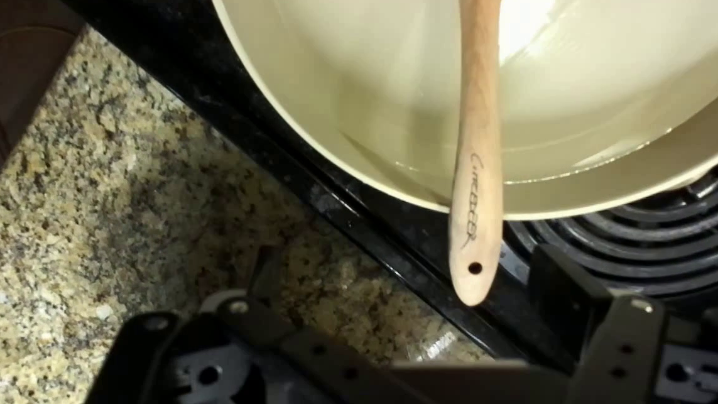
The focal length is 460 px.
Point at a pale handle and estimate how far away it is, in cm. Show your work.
Position in the image: (477, 205)
Opposite edges: (458, 149), (500, 149)
Size in the image = 500 − 458 = 42 px
Actual size ≈ 1.8 cm
Depth = focal length × actual size ÷ size in the image = 460 × 1.8 ÷ 42 = 19.7 cm
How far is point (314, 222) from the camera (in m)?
0.357
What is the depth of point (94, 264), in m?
0.388
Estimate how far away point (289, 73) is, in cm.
22.6
